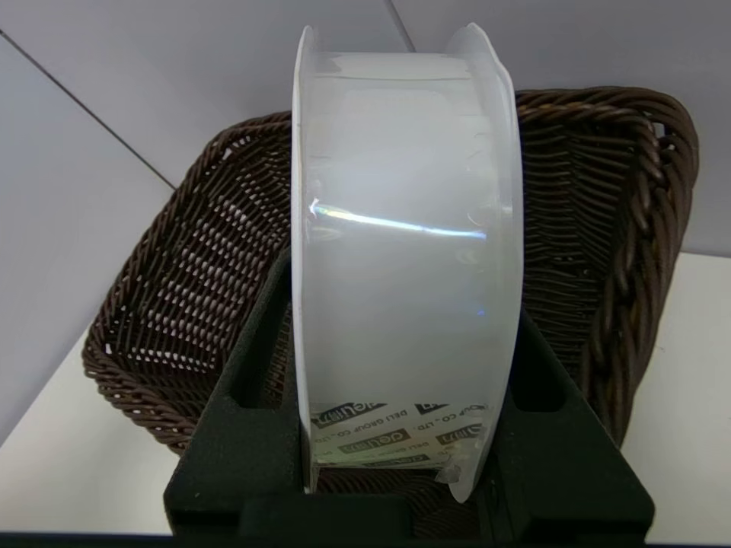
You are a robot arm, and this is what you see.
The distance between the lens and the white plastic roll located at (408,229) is 6.7 cm.
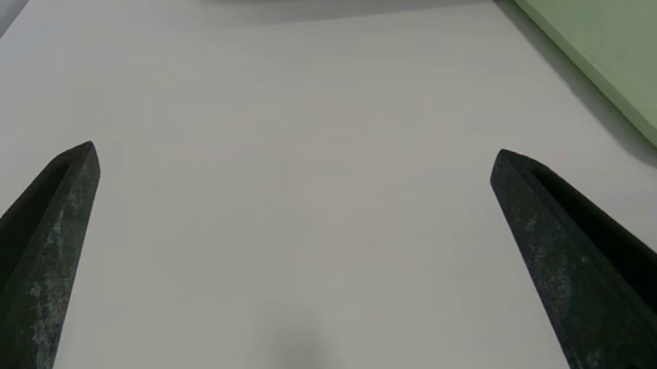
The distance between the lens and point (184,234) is 25.0 cm.
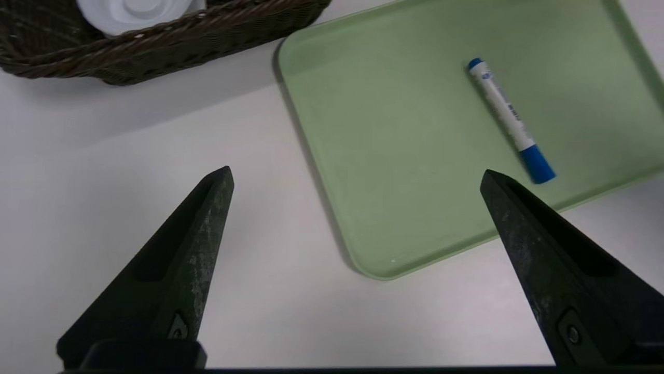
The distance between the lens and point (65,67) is 24.3 cm.
